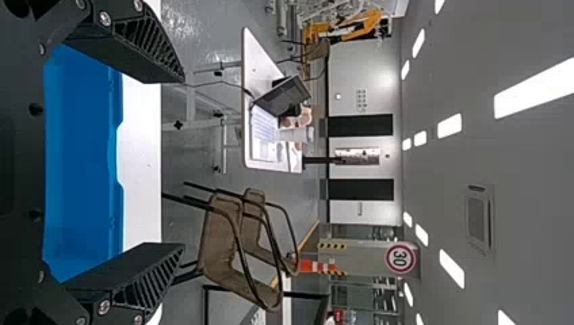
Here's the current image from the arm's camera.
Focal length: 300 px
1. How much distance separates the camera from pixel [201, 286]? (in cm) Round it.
217 cm
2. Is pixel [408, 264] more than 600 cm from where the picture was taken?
No
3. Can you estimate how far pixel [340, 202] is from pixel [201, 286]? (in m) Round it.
7.94 m
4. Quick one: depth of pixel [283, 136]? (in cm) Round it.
173 cm
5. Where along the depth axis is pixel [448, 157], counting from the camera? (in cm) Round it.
517 cm
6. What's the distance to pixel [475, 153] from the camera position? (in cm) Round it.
404 cm
